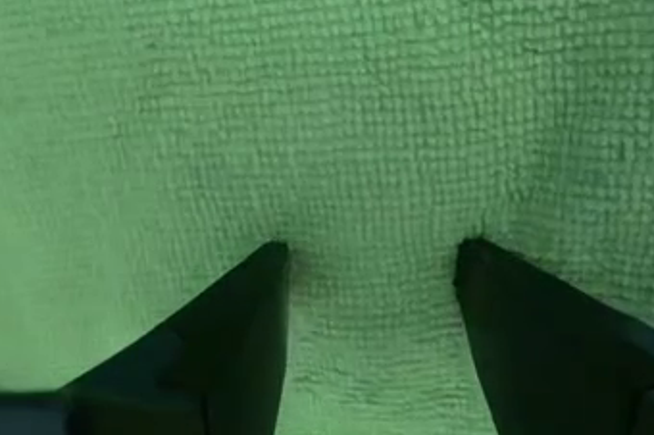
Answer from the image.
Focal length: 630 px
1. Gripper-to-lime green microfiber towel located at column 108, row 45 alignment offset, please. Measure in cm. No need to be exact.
left: 4 centimetres, up: 4 centimetres
